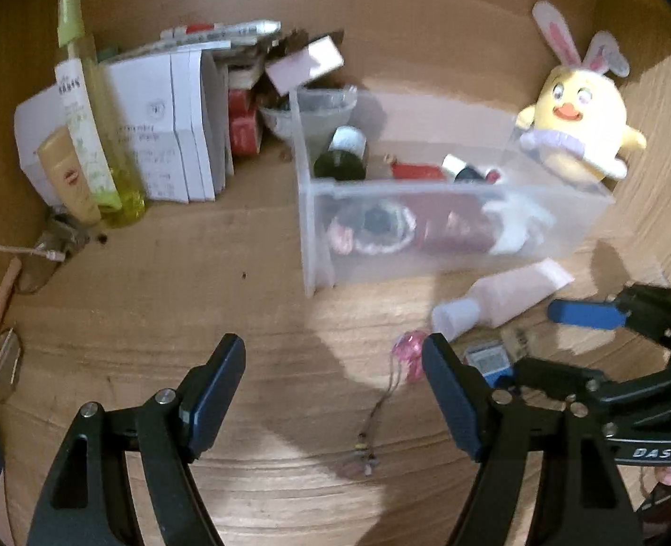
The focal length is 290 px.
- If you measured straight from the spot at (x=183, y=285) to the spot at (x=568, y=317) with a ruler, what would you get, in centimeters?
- ~26.4cm
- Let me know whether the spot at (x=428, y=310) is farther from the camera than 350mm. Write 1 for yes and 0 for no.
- 0
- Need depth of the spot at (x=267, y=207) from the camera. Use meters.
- Approximately 0.230m.
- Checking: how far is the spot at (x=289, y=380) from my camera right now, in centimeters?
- About 14.2cm from the camera.
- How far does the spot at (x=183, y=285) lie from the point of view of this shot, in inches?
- It's 6.9in away.
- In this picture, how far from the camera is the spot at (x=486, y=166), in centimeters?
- 30.1cm from the camera.
